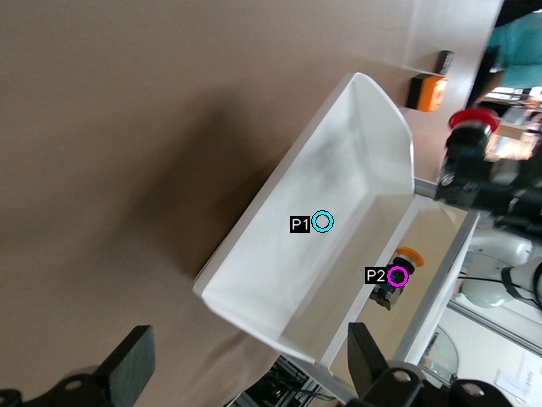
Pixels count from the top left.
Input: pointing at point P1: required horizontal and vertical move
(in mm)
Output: 69 mm to the right, then 25 mm up.
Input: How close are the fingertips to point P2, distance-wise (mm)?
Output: 297 mm.
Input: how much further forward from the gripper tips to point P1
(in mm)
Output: 238 mm.
